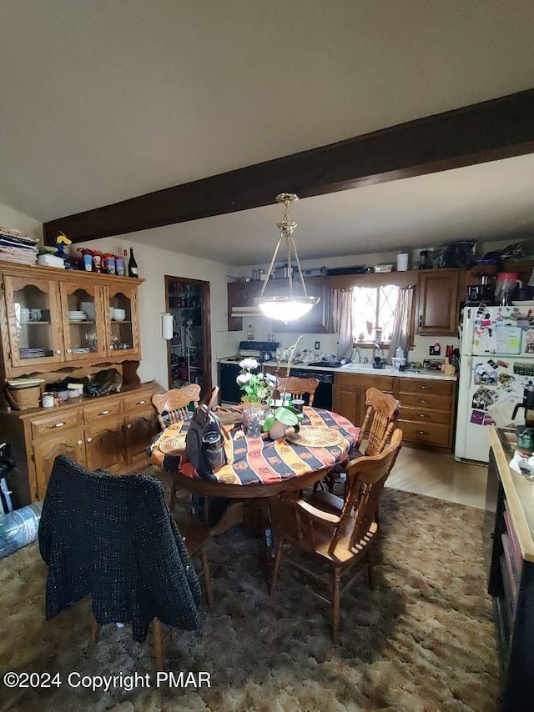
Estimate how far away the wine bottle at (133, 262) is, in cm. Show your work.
Opposite edges: (131, 247), (133, 277)
Real size ≈ 31.0 cm
Apparent size = √((133 - 131)² + (277 - 247)²) = 30 px
Focal length ≈ 320 px
Distance = focal length × real size / apparent size = 320 × 31.0 / 30 = 330.7 cm
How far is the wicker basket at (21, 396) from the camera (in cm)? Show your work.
Opposite edges: (6, 394), (41, 394)
Real size ≈ 26.6 cm
Apparent size = 41 - 6 = 35 px
Distance = focal length × real size / apparent size = 320 × 26.6 / 35 = 243.2 cm
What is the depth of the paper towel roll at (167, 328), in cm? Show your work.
Opposite edges: (167, 312), (167, 341)
Real size ≈ 34.4 cm
Apparent size = 341 - 312 = 29 px
Distance = focal length × real size / apparent size = 320 × 34.4 / 29 = 379.6 cm
